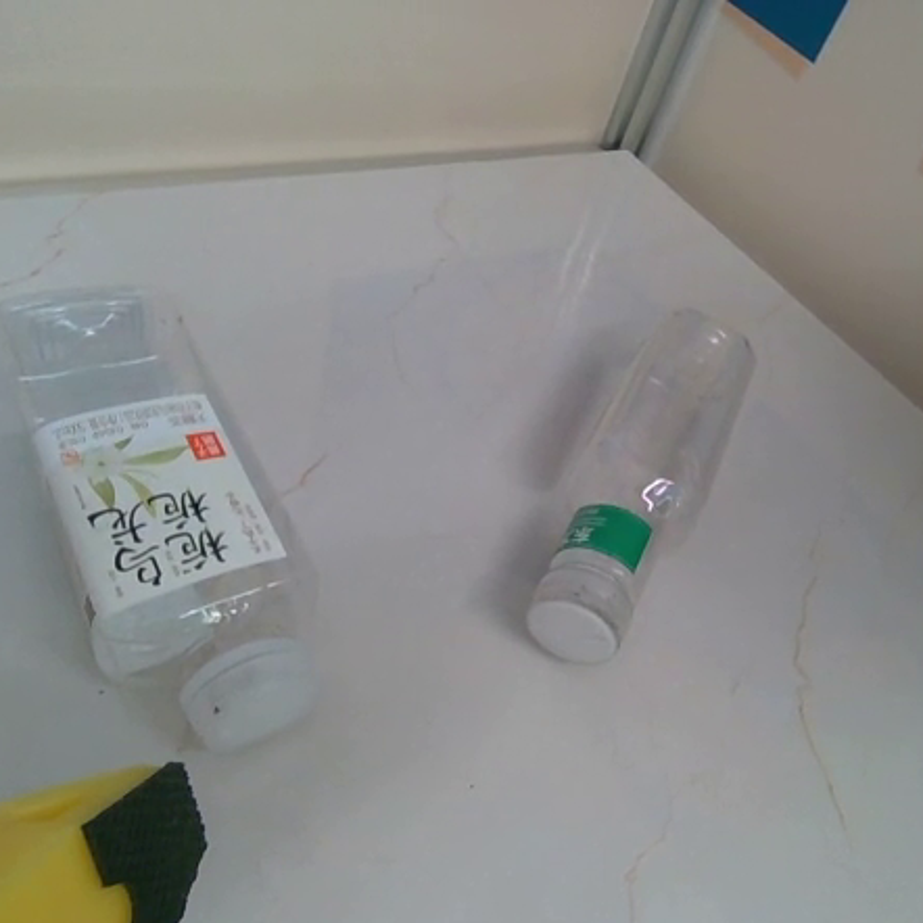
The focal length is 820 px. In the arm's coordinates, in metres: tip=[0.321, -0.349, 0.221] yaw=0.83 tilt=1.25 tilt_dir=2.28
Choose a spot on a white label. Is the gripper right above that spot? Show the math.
White label: at (155, 543)
Where the gripper would land: below the picture
Gap right in the picture ≈ -0.097 m
Gap up in the picture ≈ 0.136 m
Picture right, in the arm's axes = (cos(yaw), sin(yaw)) = (cos(0.83), sin(0.83)) = (0.675, 0.738)
Picture up, in the arm's axes = (-sin(yaw), cos(yaw)) = (-0.738, 0.675)
Move = gap right × picture right + gap up × picture up = -0.097 × (0.675, 0.738) + 0.136 × (-0.738, 0.675) = (-0.166, 0.020) m
Goal = tip + move = (0.321, -0.349) + (-0.166, 0.020) = (0.155, -0.329) m
Distance to move = √((-0.166)² + 0.020²) = 0.167 m
Lined up (within 0.02 m)? 0.167 ≥ 0.02, so no
